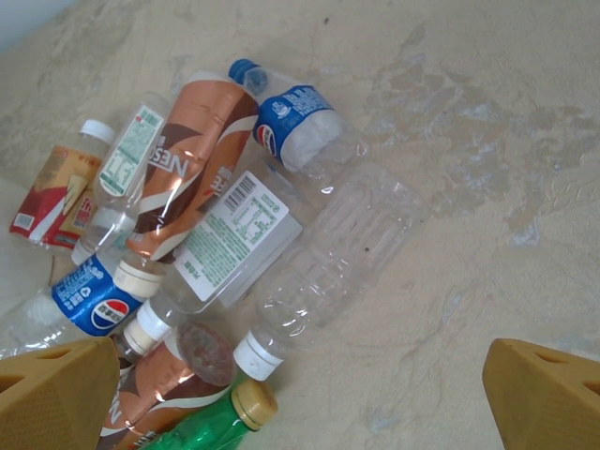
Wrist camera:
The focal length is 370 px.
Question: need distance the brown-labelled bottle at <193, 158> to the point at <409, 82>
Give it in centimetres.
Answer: 19.0 centimetres

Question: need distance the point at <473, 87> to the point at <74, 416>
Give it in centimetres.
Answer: 31.9 centimetres

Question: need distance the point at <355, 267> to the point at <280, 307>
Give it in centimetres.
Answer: 5.3 centimetres

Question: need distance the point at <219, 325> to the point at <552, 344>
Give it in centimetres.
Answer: 23.7 centimetres

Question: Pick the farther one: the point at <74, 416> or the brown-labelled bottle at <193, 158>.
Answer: the brown-labelled bottle at <193, 158>

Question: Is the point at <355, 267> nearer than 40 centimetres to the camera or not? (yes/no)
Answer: yes

